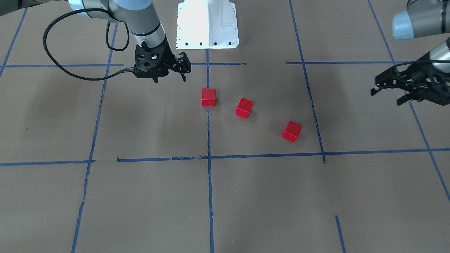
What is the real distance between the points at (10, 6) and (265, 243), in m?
1.007
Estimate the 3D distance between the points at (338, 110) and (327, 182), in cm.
29.2
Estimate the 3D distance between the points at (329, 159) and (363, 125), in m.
0.204
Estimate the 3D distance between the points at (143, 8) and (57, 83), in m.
0.631
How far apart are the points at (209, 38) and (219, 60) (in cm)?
9.8
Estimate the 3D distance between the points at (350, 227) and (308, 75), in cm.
58.4
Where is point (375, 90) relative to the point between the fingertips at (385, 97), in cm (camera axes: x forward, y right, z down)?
-2.4, -4.4, -1.8
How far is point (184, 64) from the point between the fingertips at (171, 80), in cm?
10.2
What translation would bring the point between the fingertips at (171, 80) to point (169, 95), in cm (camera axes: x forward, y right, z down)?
15.9, -4.3, 2.6
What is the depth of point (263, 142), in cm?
86.7
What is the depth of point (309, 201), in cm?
78.7
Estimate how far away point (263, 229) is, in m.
0.749
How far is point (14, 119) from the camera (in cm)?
85.7
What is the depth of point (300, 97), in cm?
95.6
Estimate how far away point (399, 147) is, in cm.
87.9
